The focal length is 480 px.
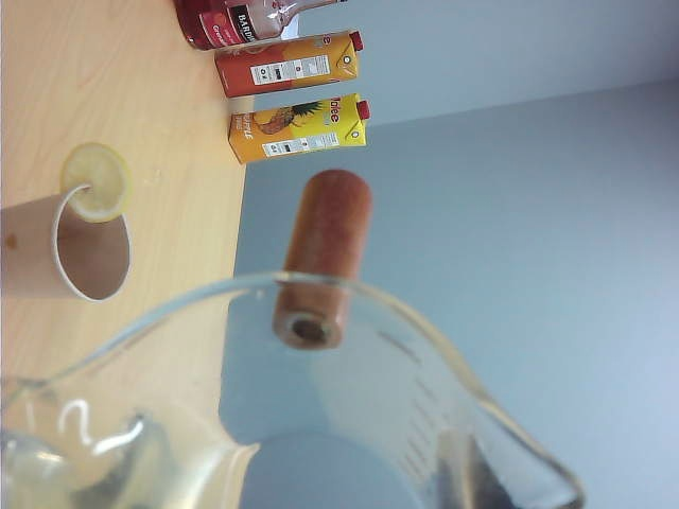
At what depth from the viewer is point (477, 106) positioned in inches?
93.08

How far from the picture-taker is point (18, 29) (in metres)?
0.385

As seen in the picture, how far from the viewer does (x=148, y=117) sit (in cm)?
57.3

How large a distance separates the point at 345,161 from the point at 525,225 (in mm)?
889

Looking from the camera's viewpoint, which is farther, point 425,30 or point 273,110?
point 425,30

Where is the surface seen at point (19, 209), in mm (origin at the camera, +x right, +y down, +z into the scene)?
(-198, -27, 295)

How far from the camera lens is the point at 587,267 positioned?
1.759 m

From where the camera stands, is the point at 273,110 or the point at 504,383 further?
the point at 504,383

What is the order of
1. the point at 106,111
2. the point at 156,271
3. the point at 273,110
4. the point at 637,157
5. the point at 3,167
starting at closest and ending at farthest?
the point at 3,167, the point at 106,111, the point at 156,271, the point at 273,110, the point at 637,157

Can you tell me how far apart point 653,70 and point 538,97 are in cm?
50.2

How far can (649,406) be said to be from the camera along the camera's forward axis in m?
1.455

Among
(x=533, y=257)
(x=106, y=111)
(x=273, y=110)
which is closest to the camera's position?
(x=106, y=111)

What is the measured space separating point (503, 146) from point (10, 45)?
6.859ft

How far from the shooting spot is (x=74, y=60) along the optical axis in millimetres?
452

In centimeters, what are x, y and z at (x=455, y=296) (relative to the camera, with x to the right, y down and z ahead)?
(40.8, 16.1, 178.7)

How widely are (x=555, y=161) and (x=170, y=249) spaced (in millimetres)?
1906

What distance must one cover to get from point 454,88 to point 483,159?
0.390 metres

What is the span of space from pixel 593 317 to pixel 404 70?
52.20 inches

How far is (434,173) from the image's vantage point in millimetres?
2175

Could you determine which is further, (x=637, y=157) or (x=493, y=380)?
(x=637, y=157)

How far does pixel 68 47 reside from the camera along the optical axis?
0.446 meters

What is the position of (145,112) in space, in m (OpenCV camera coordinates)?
(-0.234, -0.164, 0.568)

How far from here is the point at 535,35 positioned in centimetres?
207.8
